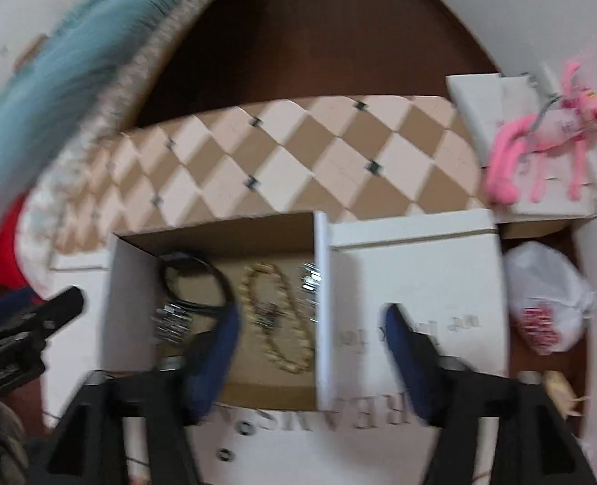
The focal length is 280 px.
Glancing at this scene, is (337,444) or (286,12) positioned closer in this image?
(337,444)

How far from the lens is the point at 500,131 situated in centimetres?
48.2

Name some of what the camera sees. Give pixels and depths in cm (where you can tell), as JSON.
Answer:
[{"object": "pink plush toy", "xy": [545, 132]}, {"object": "white plastic bag", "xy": [545, 304], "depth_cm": 39.4}]

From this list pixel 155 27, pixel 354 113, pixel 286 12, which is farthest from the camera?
pixel 286 12

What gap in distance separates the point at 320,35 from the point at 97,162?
1.166 m

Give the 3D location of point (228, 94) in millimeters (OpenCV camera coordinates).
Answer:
(-291, -600, 1002)

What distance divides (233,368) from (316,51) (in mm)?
1218

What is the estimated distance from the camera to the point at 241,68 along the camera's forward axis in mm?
1047

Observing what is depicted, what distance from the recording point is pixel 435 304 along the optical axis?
0.202 m

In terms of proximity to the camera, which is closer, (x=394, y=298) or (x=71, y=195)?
(x=394, y=298)

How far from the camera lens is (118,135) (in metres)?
0.476

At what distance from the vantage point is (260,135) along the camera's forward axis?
29.2 cm

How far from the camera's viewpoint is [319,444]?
0.599 feet

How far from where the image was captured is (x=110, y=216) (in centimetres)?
30.6

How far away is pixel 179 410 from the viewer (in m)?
0.064

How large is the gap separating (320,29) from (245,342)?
1.397 meters

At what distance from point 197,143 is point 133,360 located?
0.818 feet

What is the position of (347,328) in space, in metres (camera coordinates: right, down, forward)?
(0.038, 0.067, 0.211)
